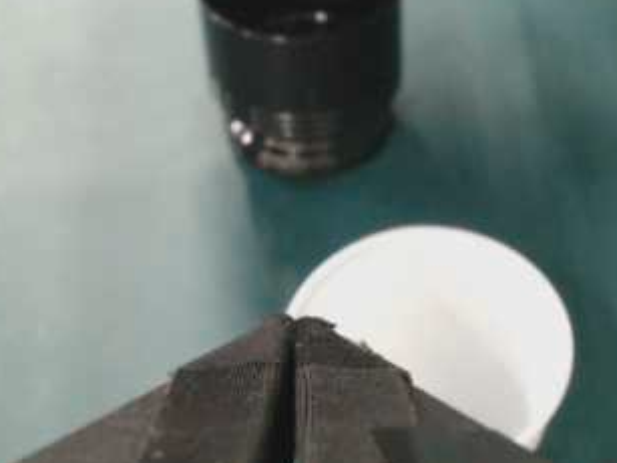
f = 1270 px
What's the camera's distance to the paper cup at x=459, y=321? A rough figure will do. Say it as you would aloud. fourteen inches
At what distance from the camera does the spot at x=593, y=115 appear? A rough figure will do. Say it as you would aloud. nineteen inches
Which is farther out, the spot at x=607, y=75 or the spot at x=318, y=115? the spot at x=607, y=75
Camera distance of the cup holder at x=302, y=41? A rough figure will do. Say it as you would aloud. fifteen inches
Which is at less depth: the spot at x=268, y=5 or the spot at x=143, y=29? the spot at x=268, y=5
